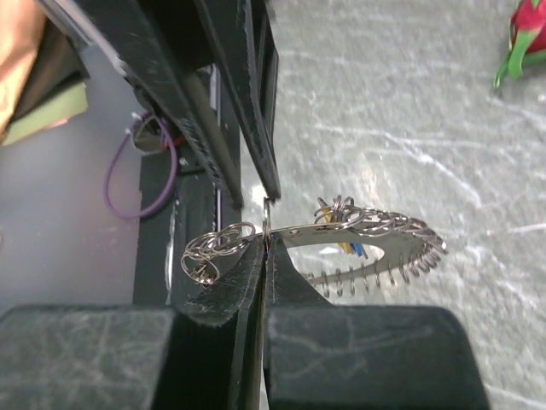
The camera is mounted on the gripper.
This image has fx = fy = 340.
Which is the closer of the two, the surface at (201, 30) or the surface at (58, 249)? The surface at (201, 30).
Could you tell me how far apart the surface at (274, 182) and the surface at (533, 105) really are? 49.0 centimetres.
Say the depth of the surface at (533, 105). 45.5 centimetres.
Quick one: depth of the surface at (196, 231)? 47.6 centimetres.
